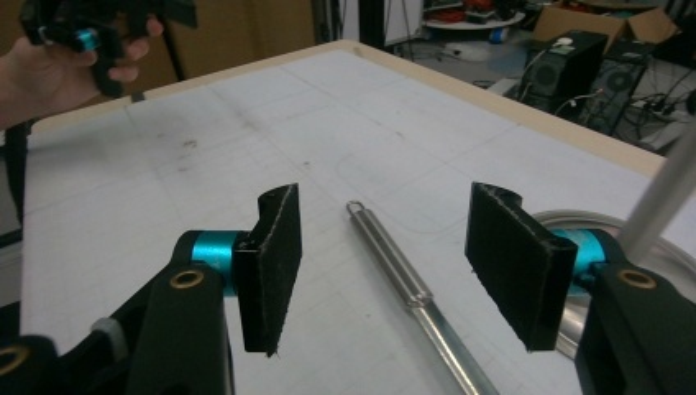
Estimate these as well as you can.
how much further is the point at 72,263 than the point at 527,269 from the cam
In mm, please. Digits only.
218
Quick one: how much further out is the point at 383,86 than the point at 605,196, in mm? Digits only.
216
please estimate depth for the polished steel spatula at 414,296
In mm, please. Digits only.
232
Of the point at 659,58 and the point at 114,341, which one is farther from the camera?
point at 659,58
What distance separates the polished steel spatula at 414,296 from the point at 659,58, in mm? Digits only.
2943
